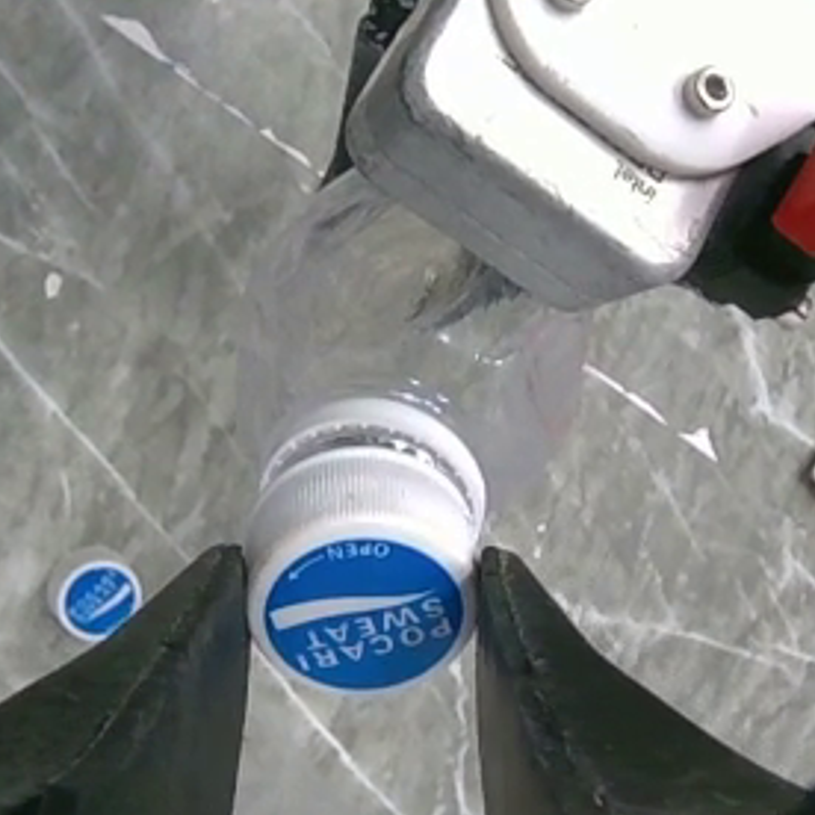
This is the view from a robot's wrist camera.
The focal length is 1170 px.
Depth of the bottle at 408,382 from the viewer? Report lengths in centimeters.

16.4 centimeters or so.

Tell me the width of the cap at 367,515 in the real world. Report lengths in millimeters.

I'd say 28 millimeters.

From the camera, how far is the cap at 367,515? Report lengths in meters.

It's 0.137 meters away.

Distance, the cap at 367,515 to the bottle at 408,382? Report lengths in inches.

Roughly 1.3 inches in a straight line.

